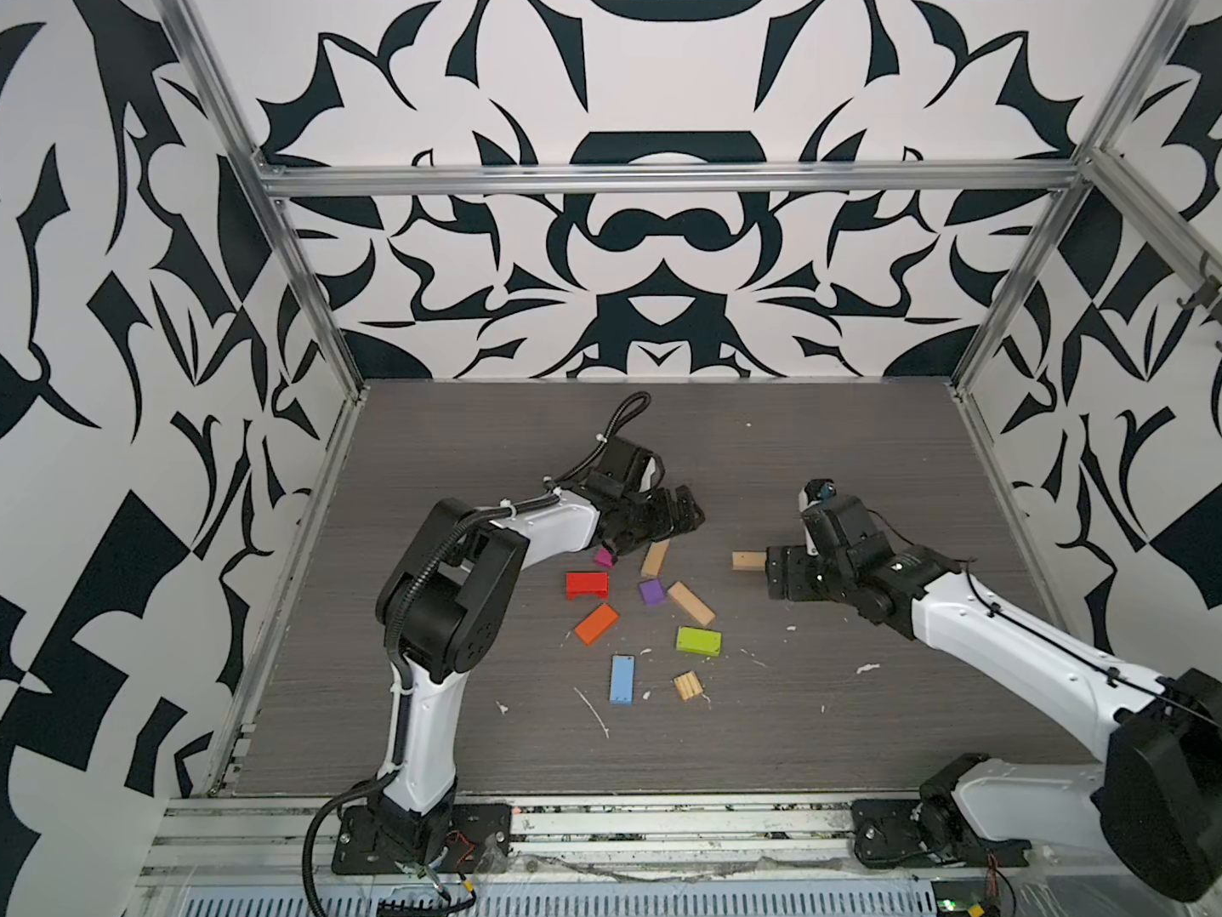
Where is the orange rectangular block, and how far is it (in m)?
(603, 617), 0.922 m
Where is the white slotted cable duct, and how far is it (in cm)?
(831, 903), 71.9 cm
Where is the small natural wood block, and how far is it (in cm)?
(689, 685), 86.0 cm
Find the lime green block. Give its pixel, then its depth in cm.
(692, 640), 90.0 cm
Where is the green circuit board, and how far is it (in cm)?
(969, 913), 71.3 cm
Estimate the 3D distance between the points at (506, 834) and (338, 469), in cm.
68.4
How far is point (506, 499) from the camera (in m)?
0.602
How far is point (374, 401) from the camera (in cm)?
123.1
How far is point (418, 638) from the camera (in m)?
0.552
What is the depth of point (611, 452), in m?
0.816
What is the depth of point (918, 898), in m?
0.718
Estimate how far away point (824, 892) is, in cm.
72.1
